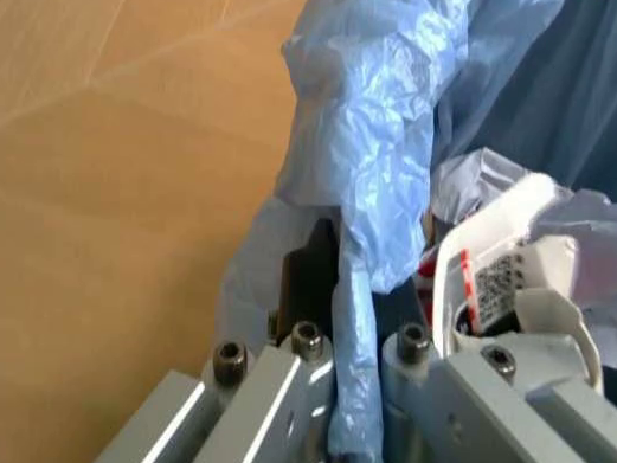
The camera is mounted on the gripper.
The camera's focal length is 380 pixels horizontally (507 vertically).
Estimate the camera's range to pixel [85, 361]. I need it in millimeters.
394 mm.
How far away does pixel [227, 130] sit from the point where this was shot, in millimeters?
Its depth is about 528 mm.
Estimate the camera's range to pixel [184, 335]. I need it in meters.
It's roughly 0.424 m from the lens.
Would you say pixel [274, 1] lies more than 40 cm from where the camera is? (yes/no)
Yes.
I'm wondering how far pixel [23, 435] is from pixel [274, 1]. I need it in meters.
Estimated: 0.548 m.
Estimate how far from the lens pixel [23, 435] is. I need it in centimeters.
That's 36.1 cm.
